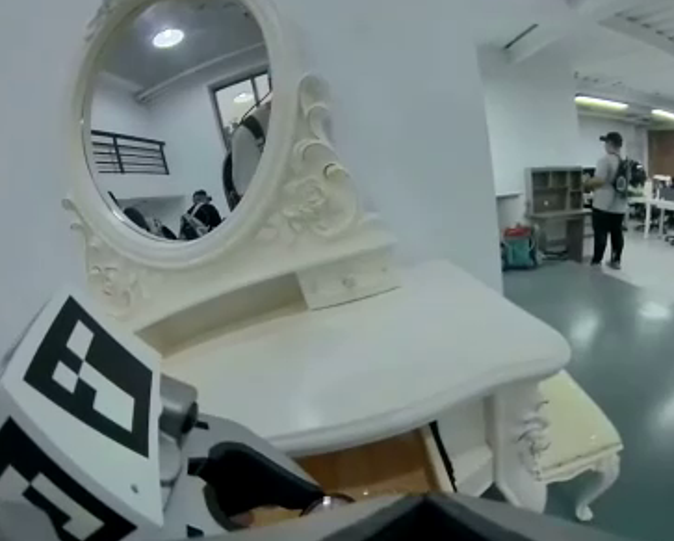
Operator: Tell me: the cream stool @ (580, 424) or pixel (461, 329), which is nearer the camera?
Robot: Pixel (461, 329) is nearer the lens.
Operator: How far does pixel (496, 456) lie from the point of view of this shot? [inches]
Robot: It's about 10.2 inches away.
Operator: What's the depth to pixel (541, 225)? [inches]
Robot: That's 120.2 inches.
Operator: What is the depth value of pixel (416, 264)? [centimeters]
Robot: Maybe 63.1 centimeters.
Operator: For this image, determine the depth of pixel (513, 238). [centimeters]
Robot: That's 269.3 centimeters.
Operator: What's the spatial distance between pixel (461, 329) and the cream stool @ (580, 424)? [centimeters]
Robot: Approximately 45.9 centimeters.
